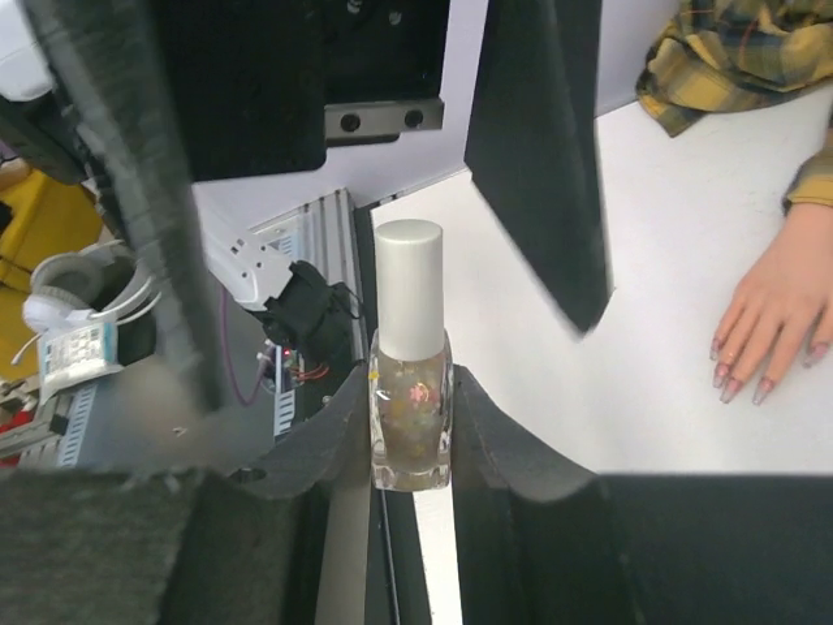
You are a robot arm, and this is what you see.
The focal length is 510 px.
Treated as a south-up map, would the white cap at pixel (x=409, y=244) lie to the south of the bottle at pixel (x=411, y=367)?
yes

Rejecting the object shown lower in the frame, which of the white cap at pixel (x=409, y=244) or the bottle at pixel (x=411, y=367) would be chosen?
the white cap

